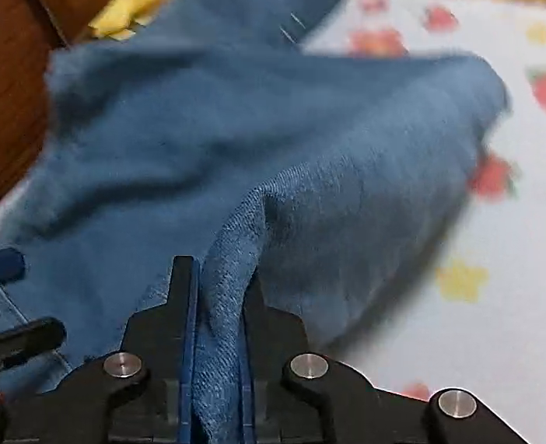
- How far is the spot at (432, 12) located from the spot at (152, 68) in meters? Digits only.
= 0.249
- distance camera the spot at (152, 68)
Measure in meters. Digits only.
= 0.306
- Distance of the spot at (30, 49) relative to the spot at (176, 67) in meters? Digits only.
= 0.723
